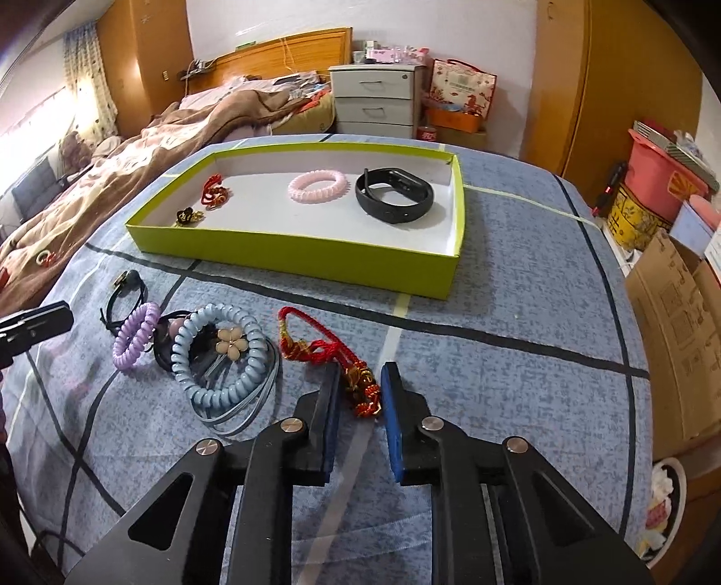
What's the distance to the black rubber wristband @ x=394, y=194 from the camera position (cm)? approx. 22.3cm
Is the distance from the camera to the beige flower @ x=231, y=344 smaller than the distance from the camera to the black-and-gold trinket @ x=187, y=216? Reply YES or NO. YES
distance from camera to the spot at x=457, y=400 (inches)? approx. 4.5in
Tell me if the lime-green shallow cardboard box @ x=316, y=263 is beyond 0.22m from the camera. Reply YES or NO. NO
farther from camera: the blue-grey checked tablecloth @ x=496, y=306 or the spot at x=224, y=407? the blue-grey checked tablecloth @ x=496, y=306
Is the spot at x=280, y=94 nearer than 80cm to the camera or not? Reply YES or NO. NO
